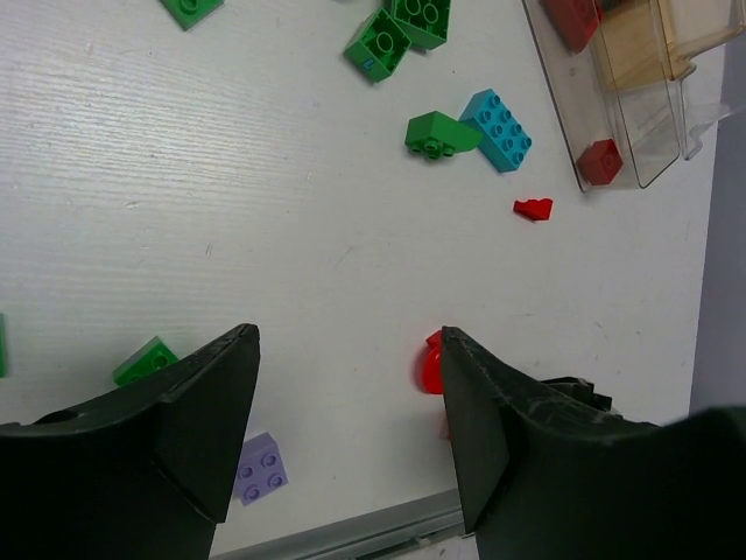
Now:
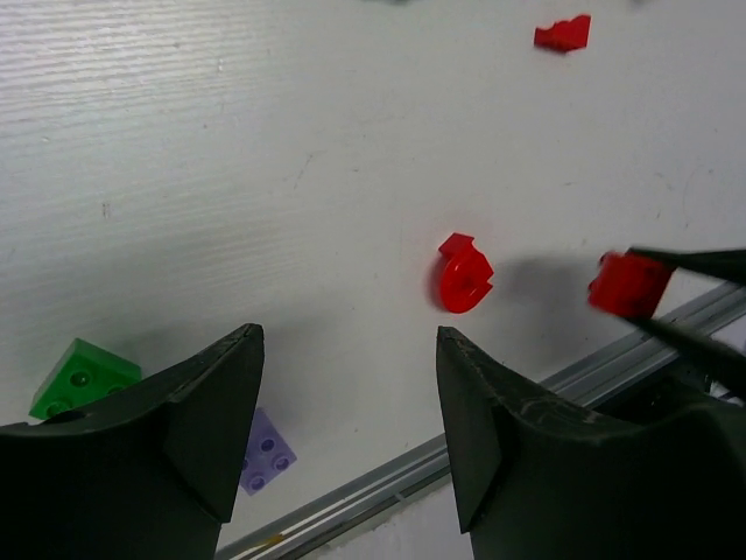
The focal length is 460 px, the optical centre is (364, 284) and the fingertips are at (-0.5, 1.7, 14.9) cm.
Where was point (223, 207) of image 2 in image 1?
[283, 268]
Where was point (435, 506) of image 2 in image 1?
out of view
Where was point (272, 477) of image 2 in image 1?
[266, 492]
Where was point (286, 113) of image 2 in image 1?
[341, 216]
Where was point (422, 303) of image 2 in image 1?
[406, 381]
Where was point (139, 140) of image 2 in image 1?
[245, 210]
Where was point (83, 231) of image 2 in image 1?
[189, 260]
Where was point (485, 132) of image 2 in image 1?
[472, 262]
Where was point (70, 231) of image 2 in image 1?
[181, 258]
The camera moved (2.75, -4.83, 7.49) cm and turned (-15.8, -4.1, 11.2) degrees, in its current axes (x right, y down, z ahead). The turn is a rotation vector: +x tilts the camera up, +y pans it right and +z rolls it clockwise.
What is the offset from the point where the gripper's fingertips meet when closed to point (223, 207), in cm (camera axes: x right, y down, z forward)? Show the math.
Match in image 1: (283, 268)
Lens distortion: small
With the camera's turn undone = (283, 268) rotated by (15.8, 4.1, -11.2) degrees = (299, 152)
Disparity in x = 299 - 223 = 76 px
Pixels from centre = 299 - 364 = -65 px
Depth = (focal length × move right - pixels from centre × move ahead) / disparity = (460 × 2.75 - (-65) × 7.49) / 76 = (1265 - (-486.85)) / 76 = 1751.85 / 76 = 23.1 cm
Right of the camera = (x - centre x) × depth / focal length = (223 - 364) × 23.1 / 460 = -7.1 cm
Down from the camera = (y - centre y) × depth / focal length = (207 - 284) × 23.1 / 460 = -3.9 cm
From the fingertips = (right, down, depth) - fingertips = (-7.1, -3.9, 23.1) - (-0.5, 1.7, 14.9) = (-6.6, -5.6, 8.2) cm
If I closed now, would that point be between the fingertips? no
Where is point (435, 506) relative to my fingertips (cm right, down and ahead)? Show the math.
Match in image 1: out of view, so can't triangulate
Depth by eye ≈ 34.0 cm
Right of the camera ≈ 5.3 cm
Down from the camera ≈ 16.6 cm
From the fingertips = (right, down, depth) - fingertips = (5.3, 16.6, 34.0) - (-0.5, 1.7, 14.9) = (5.8, 14.9, 19.1) cm
If I closed now, would that point be between the fingertips? no
